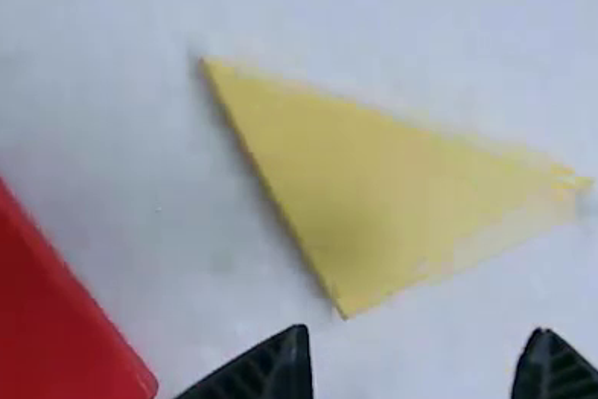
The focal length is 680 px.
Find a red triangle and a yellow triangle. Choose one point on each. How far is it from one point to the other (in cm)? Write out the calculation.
Red triangle: at (12, 343), depth ≈ 15.8 cm
Yellow triangle: at (379, 197), depth ≈ 16.2 cm
Difference in the image plane ≈ 9.1 cm
Depth difference = 16.2 - 15.8 = 0.4 cm
Distance = √(difference in the image plane² + depth difference²) = √(9.1² + 0.4²) = 9.1 cm
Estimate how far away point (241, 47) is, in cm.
15.3
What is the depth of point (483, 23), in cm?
15.9
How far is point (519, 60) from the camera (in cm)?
16.2
